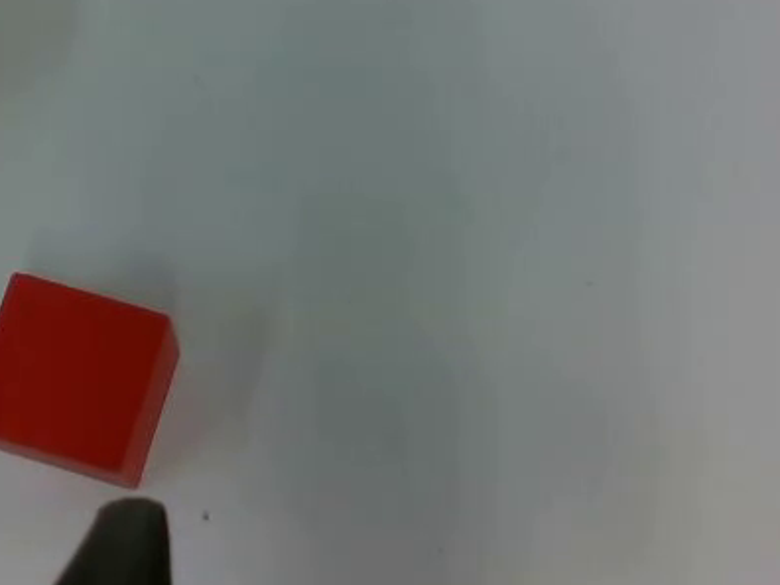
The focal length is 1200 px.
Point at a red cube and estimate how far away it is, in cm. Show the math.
Location: (71, 377)
Opposite edges: (46, 461), (99, 294)
Size in the image = sqrt((99 - 46)^2 + (461 - 294)^2) = 175 px
Actual size: about 5.1 cm
Depth = focal length * actual size / size in the image = 1200 * 5.1 / 175 = 35.0 cm
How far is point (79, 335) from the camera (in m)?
0.350
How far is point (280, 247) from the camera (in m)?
0.409
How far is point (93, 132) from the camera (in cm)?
42.4
